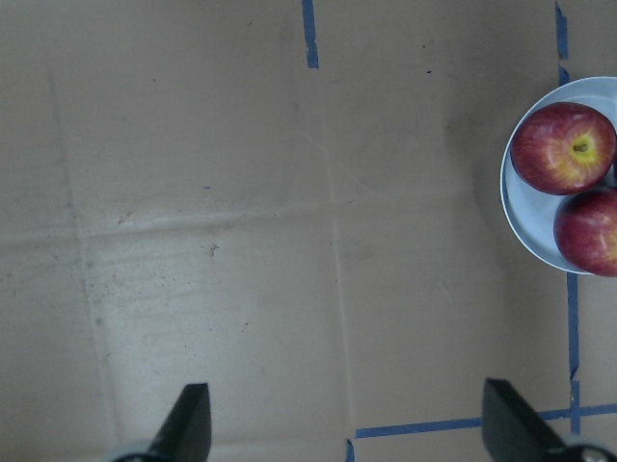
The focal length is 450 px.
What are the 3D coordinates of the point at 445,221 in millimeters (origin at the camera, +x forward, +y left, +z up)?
(435, -128, 6)

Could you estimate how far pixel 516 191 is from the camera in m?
0.42

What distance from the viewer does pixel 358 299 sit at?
1.455 ft

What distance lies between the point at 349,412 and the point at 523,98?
0.35 m

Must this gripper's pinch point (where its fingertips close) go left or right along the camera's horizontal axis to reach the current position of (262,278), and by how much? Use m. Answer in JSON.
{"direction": "left", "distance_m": 0.062}

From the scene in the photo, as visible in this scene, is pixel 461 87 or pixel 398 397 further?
pixel 398 397

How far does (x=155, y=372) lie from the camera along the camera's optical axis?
17.77 inches

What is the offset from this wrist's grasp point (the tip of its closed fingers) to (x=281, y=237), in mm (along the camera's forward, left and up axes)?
(277, 44, 51)

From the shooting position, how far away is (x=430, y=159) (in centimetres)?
42.9

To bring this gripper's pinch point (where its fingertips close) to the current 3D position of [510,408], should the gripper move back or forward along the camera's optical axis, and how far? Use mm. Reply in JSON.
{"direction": "back", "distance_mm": 35}

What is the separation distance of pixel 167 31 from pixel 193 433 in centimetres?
39.2

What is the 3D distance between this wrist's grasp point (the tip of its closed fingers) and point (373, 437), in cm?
34.2

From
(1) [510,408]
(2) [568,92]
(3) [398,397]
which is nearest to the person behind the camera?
(1) [510,408]

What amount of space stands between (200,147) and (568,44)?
36.2cm

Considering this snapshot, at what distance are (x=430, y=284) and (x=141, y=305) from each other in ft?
0.95

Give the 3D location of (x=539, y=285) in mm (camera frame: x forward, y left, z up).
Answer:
(442, -223, -57)

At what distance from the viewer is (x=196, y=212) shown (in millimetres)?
434

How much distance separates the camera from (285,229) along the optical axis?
436 mm

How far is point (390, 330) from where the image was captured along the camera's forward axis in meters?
0.45

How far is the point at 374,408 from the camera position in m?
0.46

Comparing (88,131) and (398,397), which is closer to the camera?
(88,131)

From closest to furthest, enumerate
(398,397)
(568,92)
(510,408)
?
(510,408), (568,92), (398,397)

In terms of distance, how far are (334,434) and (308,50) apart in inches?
15.08

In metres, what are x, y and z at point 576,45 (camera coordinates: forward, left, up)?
(0.417, -0.247, 0.172)

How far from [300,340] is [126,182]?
230 mm

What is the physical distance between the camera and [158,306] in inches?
17.48
